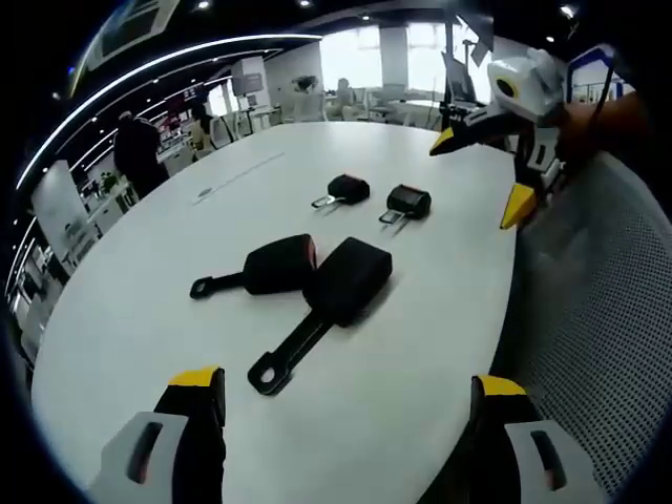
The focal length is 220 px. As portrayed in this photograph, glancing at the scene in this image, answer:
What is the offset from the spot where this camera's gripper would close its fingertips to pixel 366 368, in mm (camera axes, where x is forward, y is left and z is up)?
(45, -14, -21)

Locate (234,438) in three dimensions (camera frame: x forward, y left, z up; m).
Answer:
(0.120, 0.087, -0.136)

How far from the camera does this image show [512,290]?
0.191 meters

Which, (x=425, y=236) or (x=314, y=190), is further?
(x=314, y=190)

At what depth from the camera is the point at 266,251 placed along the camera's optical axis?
0.729ft

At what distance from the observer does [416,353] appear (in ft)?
0.538

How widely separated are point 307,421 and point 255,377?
5.4 cm

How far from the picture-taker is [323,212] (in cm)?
30.3

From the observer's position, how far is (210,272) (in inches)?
9.54

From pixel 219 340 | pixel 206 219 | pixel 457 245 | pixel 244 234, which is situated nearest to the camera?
pixel 219 340

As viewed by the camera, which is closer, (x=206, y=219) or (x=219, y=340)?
(x=219, y=340)

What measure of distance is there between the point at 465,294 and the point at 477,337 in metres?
0.047

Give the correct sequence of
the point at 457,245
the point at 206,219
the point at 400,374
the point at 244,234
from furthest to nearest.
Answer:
the point at 206,219
the point at 244,234
the point at 457,245
the point at 400,374

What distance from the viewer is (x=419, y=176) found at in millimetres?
363

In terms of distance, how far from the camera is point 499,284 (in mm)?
199

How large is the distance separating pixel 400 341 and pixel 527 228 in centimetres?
24.9

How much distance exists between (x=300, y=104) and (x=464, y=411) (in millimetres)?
3675

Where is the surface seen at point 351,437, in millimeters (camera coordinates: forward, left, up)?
(124, -5, -122)

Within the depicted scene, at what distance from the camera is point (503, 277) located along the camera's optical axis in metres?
0.203

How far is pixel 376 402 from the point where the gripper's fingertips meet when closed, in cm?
5.3

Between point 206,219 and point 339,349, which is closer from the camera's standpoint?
point 339,349

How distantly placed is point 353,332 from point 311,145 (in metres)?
0.533

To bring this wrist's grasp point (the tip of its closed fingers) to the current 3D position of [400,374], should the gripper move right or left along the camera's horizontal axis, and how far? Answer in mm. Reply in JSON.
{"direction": "right", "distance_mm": 40}

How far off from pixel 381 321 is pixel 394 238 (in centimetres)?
10.9

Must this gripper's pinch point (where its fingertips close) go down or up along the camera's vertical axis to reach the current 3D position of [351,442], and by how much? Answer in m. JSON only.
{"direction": "down", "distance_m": 0.066}

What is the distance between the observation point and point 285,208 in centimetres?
32.0

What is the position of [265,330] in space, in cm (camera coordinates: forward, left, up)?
(18.8, 7.3, -5.9)
